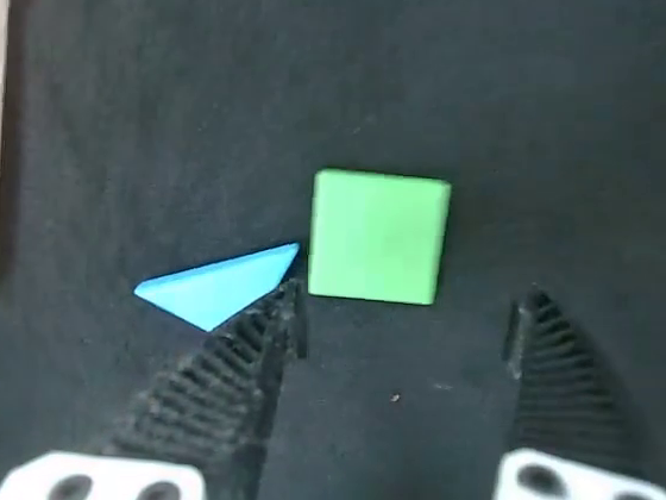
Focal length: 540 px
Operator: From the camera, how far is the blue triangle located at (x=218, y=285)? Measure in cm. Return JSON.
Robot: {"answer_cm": 15.5}
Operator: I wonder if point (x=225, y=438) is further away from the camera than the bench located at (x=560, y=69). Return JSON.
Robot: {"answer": false}
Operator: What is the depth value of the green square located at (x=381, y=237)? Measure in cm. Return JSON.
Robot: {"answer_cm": 14.8}
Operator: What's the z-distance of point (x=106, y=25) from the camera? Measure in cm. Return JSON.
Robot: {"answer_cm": 14.2}
